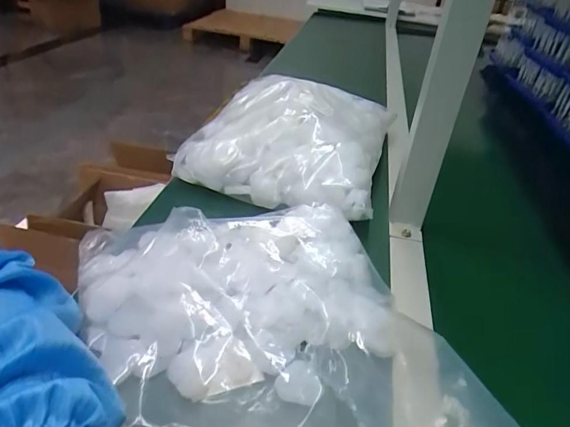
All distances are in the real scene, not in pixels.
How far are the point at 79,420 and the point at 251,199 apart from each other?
1.122 ft

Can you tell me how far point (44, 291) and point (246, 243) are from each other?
16.9 centimetres

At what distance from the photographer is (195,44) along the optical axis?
8.734 ft

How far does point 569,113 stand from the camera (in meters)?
0.898

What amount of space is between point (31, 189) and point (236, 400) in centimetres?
157.2

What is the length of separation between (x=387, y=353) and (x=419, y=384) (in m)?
0.036

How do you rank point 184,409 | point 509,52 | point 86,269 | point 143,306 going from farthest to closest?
1. point 509,52
2. point 86,269
3. point 143,306
4. point 184,409

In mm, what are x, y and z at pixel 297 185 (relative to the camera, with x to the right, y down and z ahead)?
(15, -34, 535)

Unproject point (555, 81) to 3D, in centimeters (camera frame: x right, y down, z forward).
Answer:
(60.8, -29.8, 99.1)

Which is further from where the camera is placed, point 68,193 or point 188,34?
point 188,34

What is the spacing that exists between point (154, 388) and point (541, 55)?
1.296 meters

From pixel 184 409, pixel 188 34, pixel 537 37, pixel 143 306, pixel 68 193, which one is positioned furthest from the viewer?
pixel 188 34

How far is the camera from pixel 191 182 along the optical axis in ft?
1.838

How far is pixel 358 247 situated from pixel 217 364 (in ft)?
0.642

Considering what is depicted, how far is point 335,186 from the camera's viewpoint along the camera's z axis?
0.519 meters

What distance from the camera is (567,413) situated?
519mm

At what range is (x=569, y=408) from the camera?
51.4cm

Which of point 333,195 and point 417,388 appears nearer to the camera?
point 417,388

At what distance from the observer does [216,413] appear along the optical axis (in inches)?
12.90

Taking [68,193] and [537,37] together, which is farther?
[68,193]

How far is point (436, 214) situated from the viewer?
40.27 inches

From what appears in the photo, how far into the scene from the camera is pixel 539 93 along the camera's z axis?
1124mm

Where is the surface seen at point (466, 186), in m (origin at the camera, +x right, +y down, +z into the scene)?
(0.473, -0.071, 1.149)
